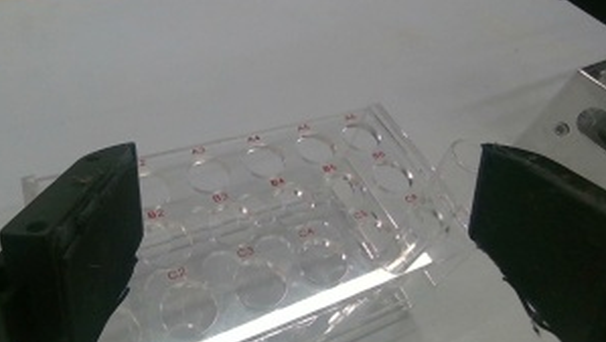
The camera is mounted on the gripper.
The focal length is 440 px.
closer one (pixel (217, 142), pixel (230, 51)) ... pixel (217, 142)
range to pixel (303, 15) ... 385 mm
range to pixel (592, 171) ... 285 mm
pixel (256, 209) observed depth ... 161 mm
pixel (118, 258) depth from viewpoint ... 82 mm
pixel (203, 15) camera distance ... 354 mm
